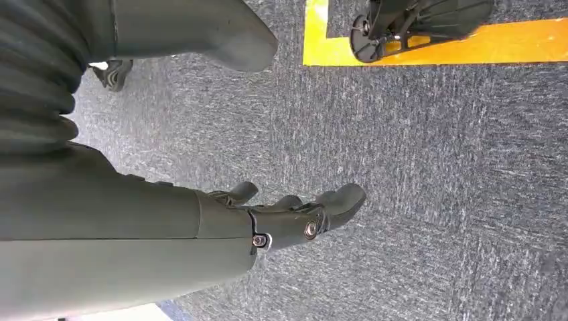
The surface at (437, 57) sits 21.0 inches from the camera.
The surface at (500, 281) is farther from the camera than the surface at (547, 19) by 3.4 inches.
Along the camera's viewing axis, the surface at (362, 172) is 26.0 inches out.
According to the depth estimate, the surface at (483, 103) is 19.7 inches from the camera.
